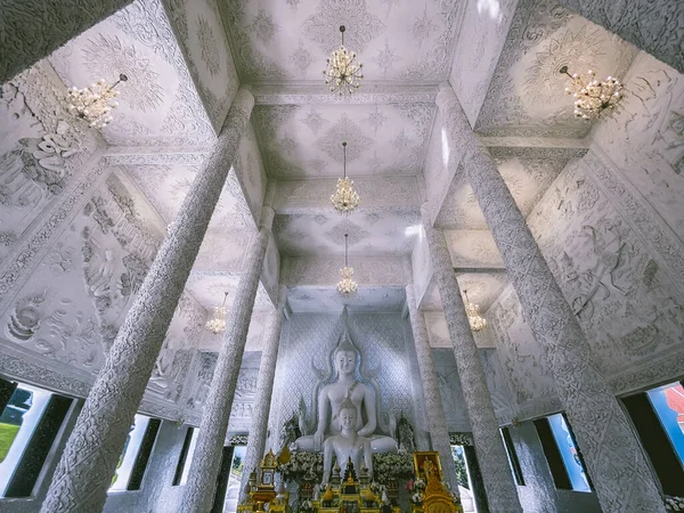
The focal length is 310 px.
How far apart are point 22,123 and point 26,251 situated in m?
1.91

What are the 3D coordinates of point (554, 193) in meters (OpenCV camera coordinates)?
(4.82, -1.43, 6.93)

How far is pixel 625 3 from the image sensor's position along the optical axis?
180 cm

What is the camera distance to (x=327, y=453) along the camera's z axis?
8148 mm

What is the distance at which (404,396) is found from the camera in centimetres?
1145

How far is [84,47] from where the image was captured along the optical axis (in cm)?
478

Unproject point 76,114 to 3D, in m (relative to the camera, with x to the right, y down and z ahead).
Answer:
(-4.61, -2.47, 5.32)

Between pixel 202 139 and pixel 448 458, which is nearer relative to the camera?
pixel 202 139

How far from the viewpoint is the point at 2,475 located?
16.4ft

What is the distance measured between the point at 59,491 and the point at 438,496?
3.50 m

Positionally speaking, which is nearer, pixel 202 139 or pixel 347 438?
pixel 202 139

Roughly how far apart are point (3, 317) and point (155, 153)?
3432mm

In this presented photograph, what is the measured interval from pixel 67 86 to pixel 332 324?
34.8 ft

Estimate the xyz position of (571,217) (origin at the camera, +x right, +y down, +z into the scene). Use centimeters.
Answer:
(480, -82, 639)

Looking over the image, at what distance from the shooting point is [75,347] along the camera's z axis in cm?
557

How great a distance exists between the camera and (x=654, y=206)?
4621mm

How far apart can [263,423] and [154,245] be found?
548cm

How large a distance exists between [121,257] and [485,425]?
7.85 metres

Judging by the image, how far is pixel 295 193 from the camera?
364 inches

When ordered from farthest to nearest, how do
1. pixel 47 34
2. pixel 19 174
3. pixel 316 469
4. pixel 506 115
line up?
1. pixel 316 469
2. pixel 506 115
3. pixel 19 174
4. pixel 47 34

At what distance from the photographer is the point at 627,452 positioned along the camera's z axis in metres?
2.45

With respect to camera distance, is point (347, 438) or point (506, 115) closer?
point (506, 115)

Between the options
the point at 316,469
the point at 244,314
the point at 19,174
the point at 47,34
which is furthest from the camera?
the point at 316,469
